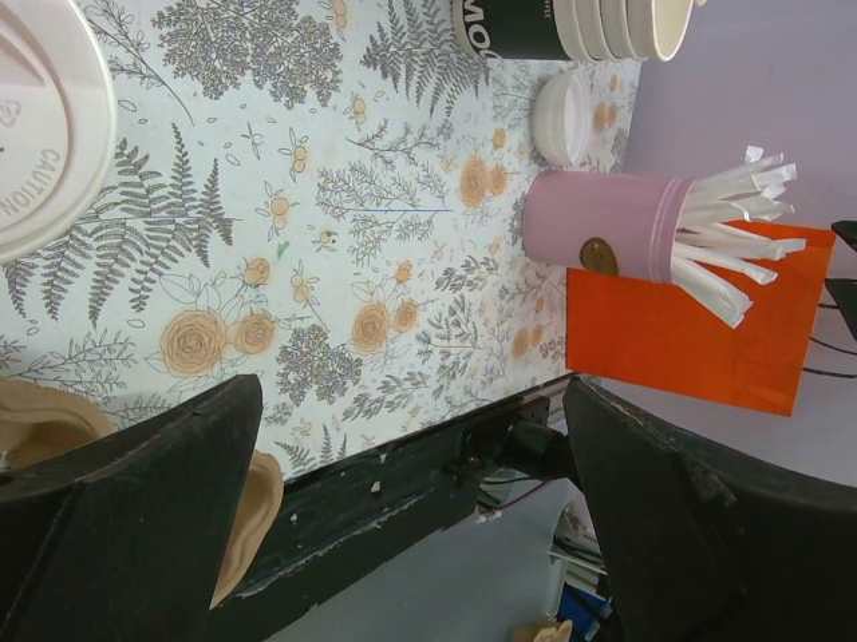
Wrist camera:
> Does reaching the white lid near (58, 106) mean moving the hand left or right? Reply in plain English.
The white lid near (58, 106) is positioned to the gripper's left.
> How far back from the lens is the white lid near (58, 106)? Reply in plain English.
From the look of it, the white lid near (58, 106) is 0.137 m from the camera.
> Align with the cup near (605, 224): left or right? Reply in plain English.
Relative to the end effector, the cup near (605, 224) falls on the right.
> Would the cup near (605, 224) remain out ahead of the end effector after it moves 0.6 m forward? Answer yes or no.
No
